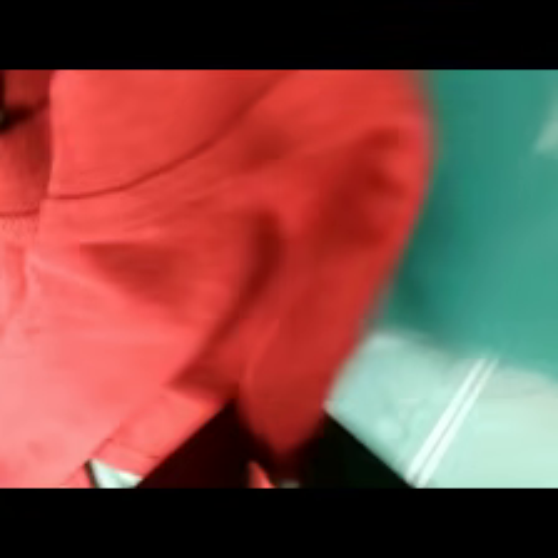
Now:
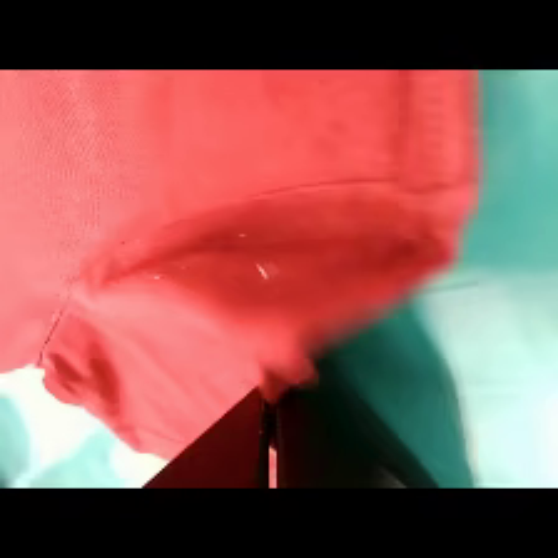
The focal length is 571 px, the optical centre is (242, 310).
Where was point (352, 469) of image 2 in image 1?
on the gripper
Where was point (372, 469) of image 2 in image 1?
on the gripper
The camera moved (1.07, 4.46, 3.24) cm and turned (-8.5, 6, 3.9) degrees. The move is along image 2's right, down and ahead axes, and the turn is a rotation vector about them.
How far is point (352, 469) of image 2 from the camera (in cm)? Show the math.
In image 1: it moves with the camera, so can't triangulate
Depth ≈ 11.0 cm
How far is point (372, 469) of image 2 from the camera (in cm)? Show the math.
In image 1: it moves with the camera, so can't triangulate
Depth ≈ 11.0 cm
